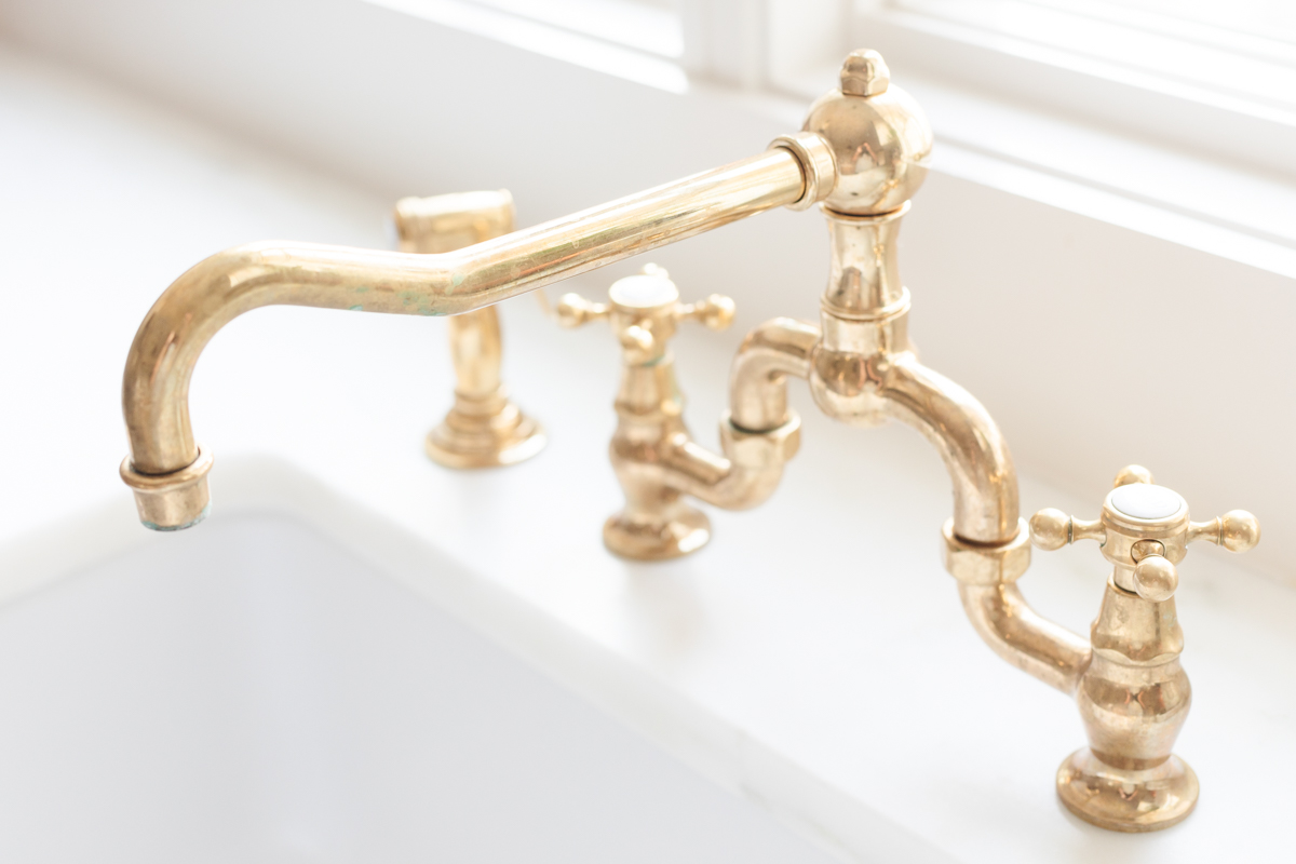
Prompt: Before I go further, how long is the brass cross handle at (1145, 532)? Round it.
Response: 0.07 metres

Prompt: From where this photo was taken, how far away is the brass cross handle at (1145, 532)? Round it.
Response: 0.63 metres

